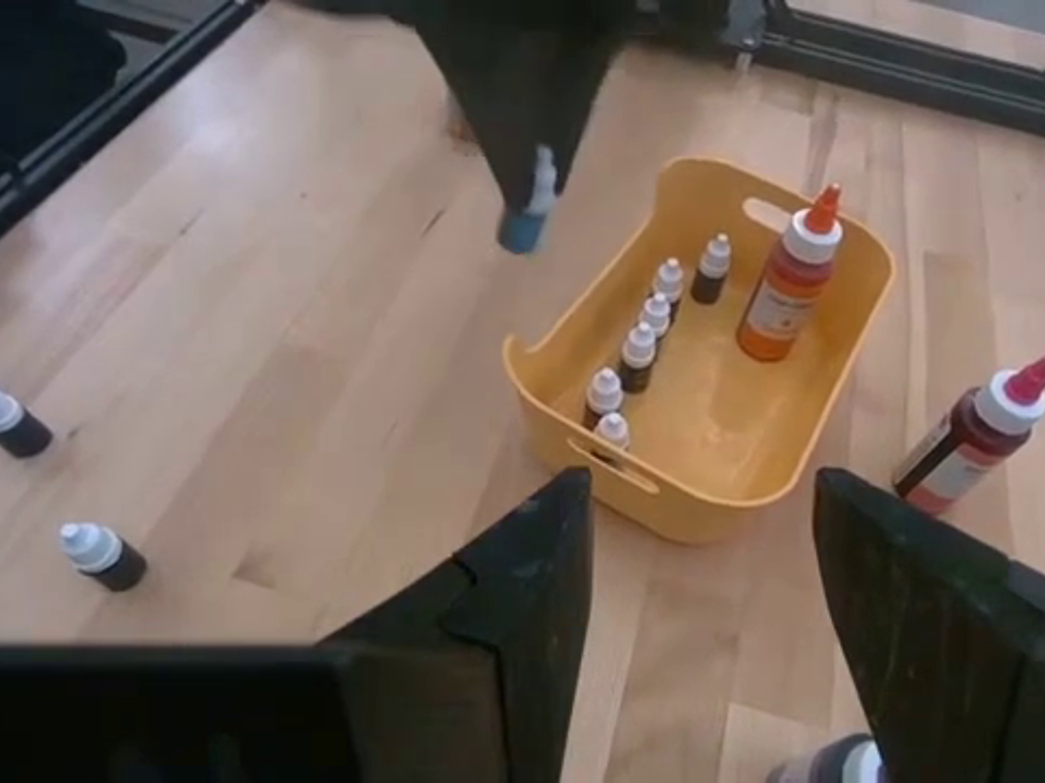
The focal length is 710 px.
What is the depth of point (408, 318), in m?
0.420
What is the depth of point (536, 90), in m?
0.247
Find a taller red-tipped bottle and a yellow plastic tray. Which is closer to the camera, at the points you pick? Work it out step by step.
Taller red-tipped bottle: pixel (980, 433), depth ~ 33.2 cm
Yellow plastic tray: pixel (728, 414), depth ~ 40.4 cm
Comparison: 33.2 < 40.4
Answer: taller red-tipped bottle
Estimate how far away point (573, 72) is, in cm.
25.3
